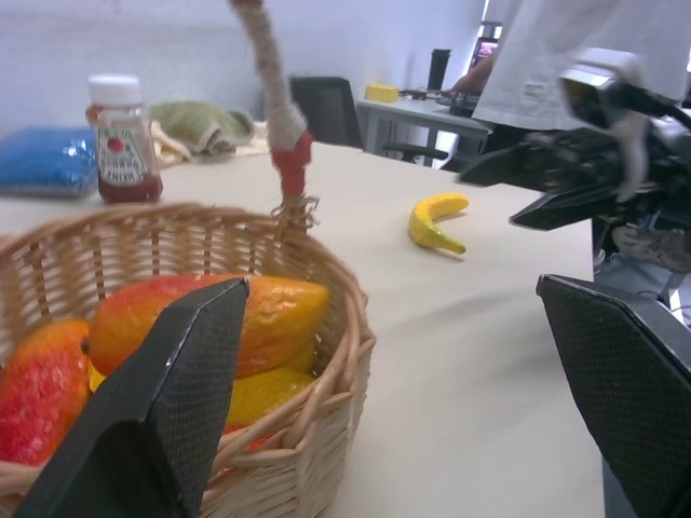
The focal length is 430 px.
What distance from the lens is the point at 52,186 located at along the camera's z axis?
50.8cm

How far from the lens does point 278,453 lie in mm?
136

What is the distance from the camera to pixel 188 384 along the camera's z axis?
0.067 meters

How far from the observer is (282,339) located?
8.51 inches

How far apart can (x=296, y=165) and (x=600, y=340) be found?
0.164 meters

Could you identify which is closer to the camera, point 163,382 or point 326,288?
point 163,382

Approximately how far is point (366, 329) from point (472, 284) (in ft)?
0.873

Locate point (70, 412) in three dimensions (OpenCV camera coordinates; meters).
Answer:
(-0.127, 0.070, 0.195)

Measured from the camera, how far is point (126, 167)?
1.565 ft

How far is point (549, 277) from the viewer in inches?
3.93

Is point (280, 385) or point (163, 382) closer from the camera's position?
point (163, 382)

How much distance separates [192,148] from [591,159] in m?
0.588

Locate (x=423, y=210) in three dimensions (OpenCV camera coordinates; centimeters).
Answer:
(9.6, -6.1, 52.2)

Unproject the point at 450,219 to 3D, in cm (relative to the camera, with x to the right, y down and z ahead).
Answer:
(14.3, -5.6, 57.9)

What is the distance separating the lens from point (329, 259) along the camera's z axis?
0.783 feet

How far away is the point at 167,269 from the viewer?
11.16 inches

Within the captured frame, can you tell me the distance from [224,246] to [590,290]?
242 mm

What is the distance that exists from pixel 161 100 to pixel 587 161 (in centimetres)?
72.9

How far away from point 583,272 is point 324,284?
360 millimetres

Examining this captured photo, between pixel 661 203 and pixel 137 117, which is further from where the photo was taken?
pixel 137 117

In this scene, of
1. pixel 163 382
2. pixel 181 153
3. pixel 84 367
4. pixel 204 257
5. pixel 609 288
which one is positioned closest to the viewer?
pixel 163 382

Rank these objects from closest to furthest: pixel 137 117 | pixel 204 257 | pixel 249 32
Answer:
pixel 249 32, pixel 204 257, pixel 137 117

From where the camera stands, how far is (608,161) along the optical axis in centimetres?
28.4
